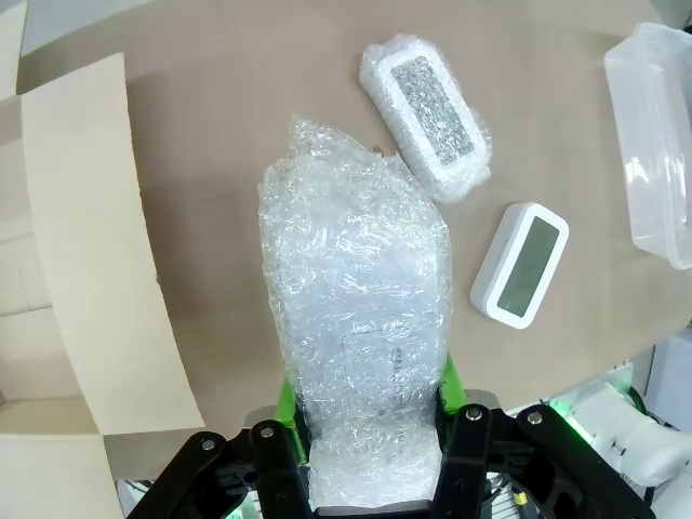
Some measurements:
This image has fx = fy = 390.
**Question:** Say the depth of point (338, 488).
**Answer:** 13.7 centimeters

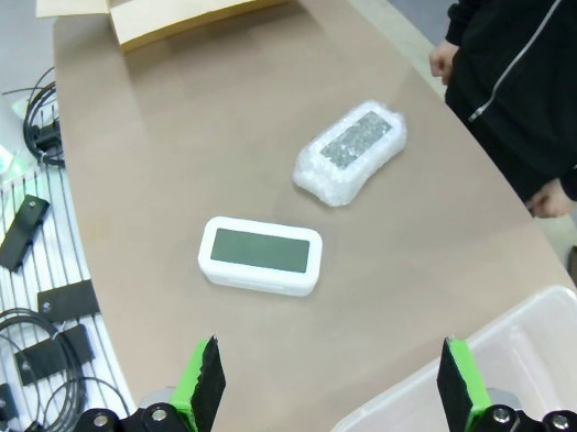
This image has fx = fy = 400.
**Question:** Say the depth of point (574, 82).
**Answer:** 46.8 centimeters

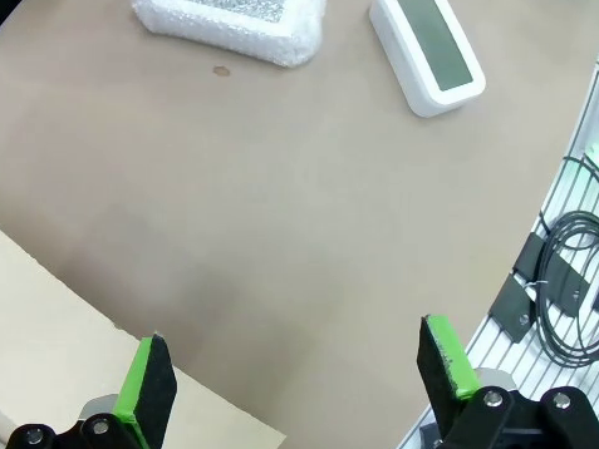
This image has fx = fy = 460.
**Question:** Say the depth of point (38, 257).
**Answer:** 37.8 centimeters

